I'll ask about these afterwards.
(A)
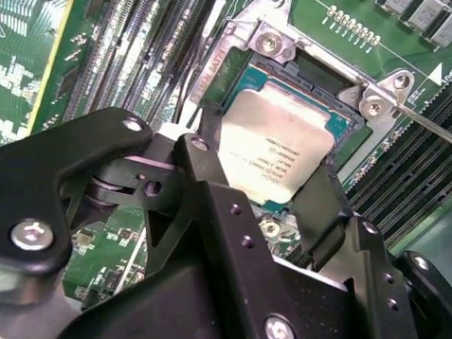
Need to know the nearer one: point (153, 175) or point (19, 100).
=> Point (153, 175)
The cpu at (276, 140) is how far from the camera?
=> ~0.142 meters
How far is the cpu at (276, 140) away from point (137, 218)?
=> ~0.080 meters
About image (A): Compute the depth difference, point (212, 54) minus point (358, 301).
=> ~0.049 meters
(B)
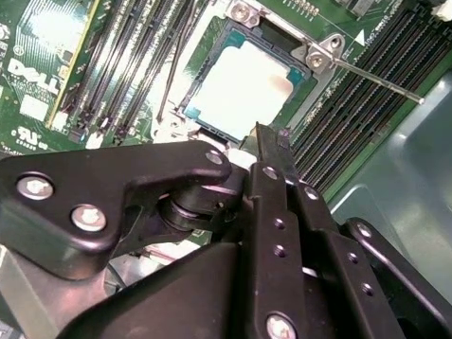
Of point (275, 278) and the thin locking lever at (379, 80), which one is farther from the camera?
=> The thin locking lever at (379, 80)
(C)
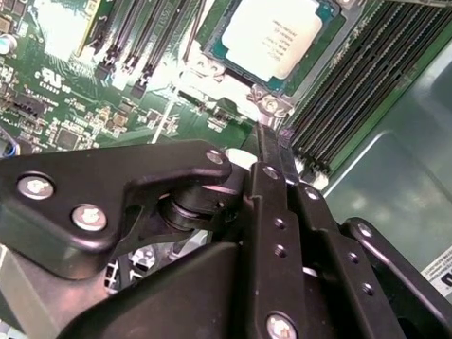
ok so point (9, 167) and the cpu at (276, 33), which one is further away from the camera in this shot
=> The cpu at (276, 33)
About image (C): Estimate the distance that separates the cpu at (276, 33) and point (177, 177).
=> ~0.129 meters
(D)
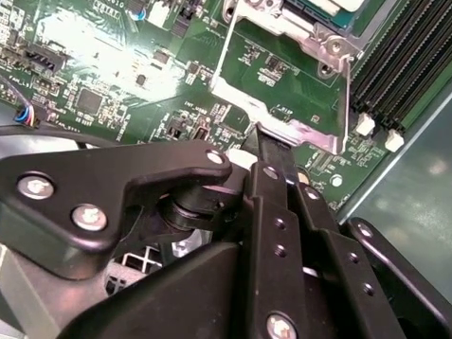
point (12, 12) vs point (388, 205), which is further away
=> Point (388, 205)
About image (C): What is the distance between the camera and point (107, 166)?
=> ~0.088 meters
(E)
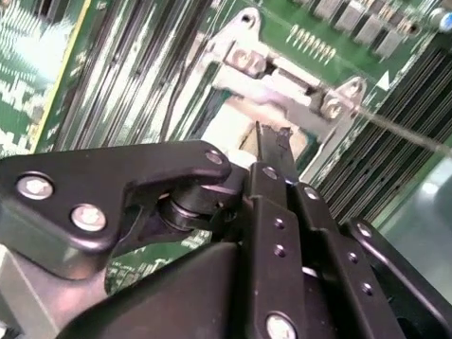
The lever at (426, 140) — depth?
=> ~0.177 meters
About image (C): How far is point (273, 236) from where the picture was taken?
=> ~0.087 meters
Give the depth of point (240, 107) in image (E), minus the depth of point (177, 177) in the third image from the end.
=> 0.060 meters
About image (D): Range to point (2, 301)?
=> ~0.077 meters
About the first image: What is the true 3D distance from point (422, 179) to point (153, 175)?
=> ~0.119 meters
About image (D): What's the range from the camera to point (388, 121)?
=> ~0.196 meters
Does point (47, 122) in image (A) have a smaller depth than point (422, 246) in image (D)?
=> Yes
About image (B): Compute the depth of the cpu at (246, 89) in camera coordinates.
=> ~0.198 meters
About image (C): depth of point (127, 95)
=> ~0.224 meters
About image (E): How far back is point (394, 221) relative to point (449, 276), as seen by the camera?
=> ~0.040 meters
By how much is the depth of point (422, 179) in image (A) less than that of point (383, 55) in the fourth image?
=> 0.028 meters
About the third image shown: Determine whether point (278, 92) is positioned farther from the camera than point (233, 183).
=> Yes
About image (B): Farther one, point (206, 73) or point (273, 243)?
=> Point (206, 73)
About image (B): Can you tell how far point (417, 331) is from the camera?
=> ~0.096 meters
